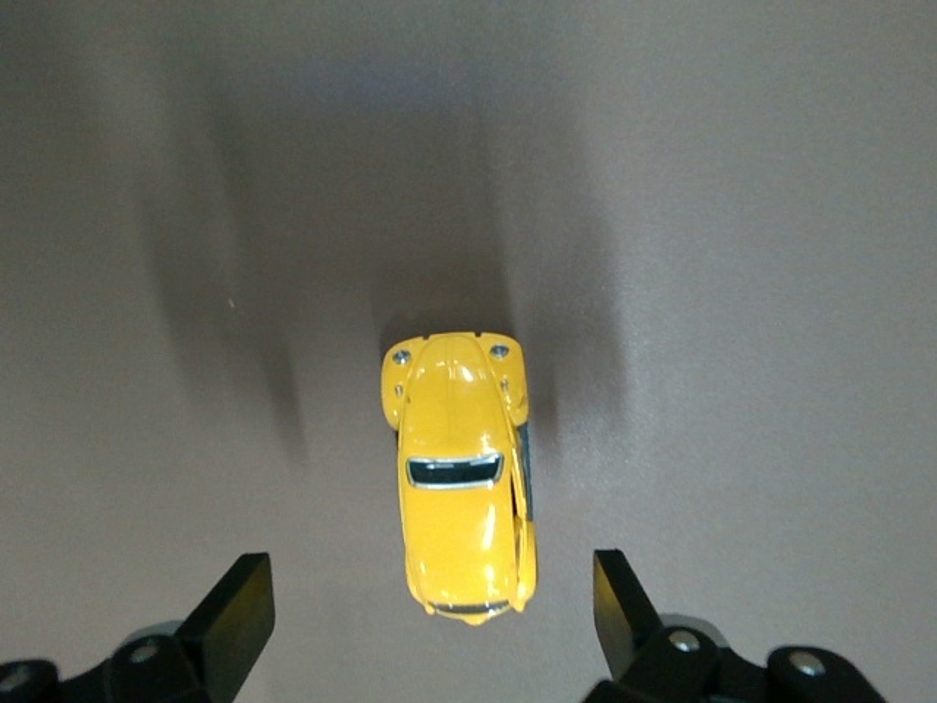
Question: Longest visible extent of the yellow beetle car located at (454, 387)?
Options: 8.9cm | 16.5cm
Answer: 8.9cm

